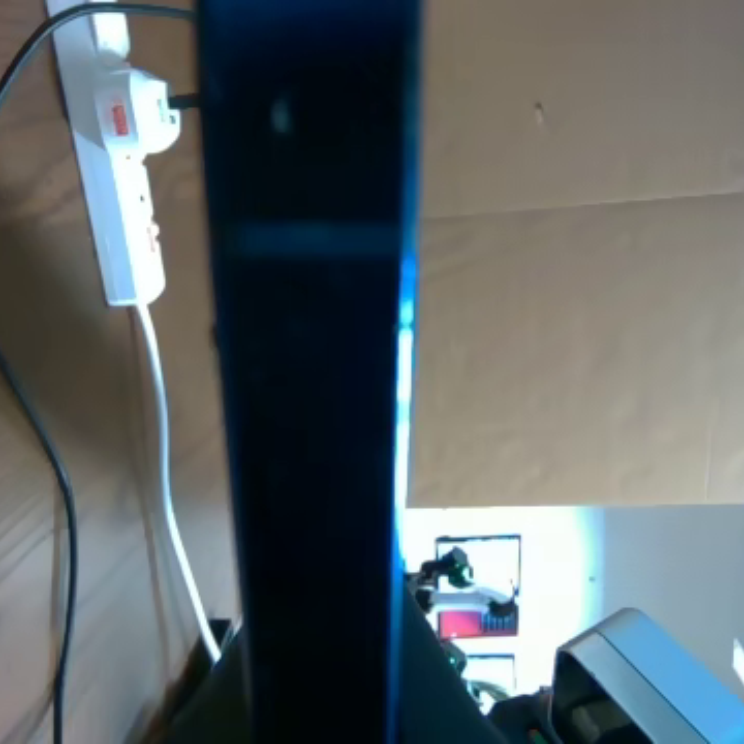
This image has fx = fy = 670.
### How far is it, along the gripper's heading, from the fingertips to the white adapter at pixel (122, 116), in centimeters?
Roughly 37.2 cm.

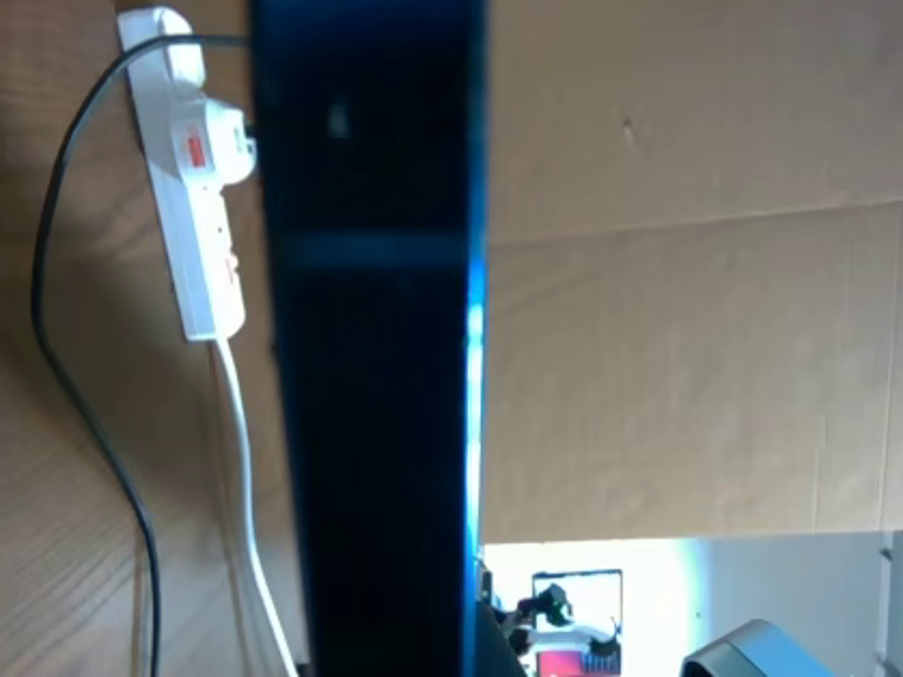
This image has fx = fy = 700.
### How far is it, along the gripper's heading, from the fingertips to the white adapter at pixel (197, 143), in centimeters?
Roughly 37.4 cm.

